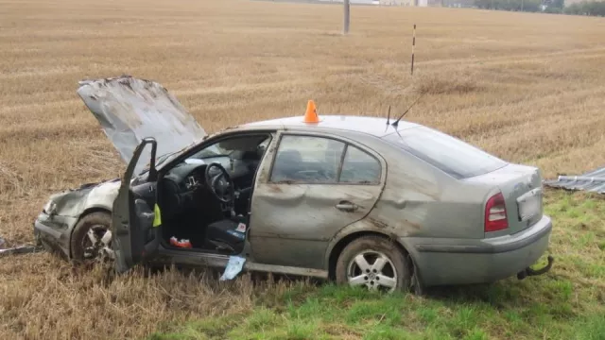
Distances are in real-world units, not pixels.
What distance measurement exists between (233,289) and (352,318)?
1074 millimetres

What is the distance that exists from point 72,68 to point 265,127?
16492mm

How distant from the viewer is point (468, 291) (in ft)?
18.1

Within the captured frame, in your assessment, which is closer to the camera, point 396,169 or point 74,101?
point 396,169

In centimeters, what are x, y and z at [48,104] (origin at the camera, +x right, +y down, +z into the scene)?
(-490, -127, 1533)

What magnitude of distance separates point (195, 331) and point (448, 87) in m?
16.0

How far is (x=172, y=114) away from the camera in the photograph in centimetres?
845

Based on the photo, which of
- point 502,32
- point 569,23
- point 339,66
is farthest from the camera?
point 569,23

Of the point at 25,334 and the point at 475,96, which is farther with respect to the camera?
the point at 475,96

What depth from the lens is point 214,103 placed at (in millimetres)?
16578

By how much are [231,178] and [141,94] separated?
2.33 m

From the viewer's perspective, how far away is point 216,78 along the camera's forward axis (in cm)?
2055

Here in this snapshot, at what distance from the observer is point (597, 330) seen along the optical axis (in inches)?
186

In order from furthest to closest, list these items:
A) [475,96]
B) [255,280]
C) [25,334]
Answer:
1. [475,96]
2. [255,280]
3. [25,334]

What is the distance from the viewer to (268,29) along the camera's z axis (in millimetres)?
41781

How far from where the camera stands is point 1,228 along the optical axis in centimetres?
744

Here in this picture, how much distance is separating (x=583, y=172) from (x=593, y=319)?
17.1 feet

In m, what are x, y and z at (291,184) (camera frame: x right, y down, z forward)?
(-0.07, 0.10, 5.47)

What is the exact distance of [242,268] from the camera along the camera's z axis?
5.59m

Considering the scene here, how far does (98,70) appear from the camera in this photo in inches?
822

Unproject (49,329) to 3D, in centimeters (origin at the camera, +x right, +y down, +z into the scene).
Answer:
(-151, 95, 473)

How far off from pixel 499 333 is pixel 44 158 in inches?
294

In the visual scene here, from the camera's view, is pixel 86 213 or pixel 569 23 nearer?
pixel 86 213
